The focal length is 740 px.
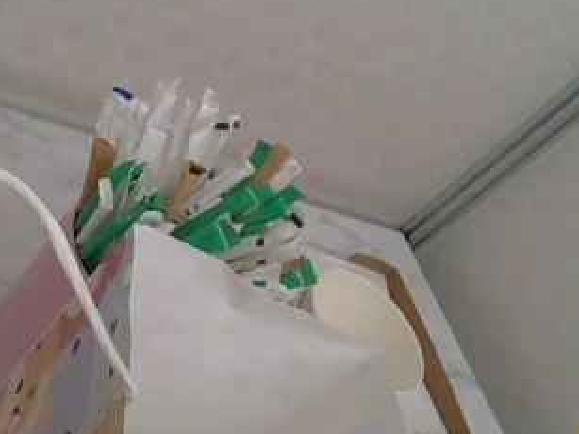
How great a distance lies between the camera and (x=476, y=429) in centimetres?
84.5

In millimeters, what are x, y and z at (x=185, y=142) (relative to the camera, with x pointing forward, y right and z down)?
(417, -60, -42)

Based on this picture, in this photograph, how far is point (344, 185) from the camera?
3.178 ft

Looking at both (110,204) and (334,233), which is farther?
(334,233)

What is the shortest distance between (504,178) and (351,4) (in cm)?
39.4

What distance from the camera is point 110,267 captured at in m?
0.24

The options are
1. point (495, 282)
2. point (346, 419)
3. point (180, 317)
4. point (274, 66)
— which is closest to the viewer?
point (180, 317)

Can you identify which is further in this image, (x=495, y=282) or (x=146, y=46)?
(x=495, y=282)

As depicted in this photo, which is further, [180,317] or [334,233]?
[334,233]

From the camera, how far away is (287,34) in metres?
0.73

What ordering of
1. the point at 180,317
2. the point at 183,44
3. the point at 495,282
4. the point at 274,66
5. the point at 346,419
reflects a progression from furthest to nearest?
the point at 495,282
the point at 274,66
the point at 183,44
the point at 346,419
the point at 180,317

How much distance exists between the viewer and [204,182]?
0.43m

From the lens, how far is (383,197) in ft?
3.35

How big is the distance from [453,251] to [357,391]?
31.51 inches

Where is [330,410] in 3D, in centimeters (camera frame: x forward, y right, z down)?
(28.8, 1.6, 7.5)

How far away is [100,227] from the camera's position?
35.2 cm

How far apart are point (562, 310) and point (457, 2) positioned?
0.40 meters

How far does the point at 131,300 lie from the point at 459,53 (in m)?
0.70

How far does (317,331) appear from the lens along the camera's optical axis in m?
0.28

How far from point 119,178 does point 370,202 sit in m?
0.70

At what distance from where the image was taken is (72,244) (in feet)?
1.22

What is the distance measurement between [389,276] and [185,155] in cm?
45.4

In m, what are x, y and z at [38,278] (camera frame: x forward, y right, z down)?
(0.398, -0.140, 0.034)
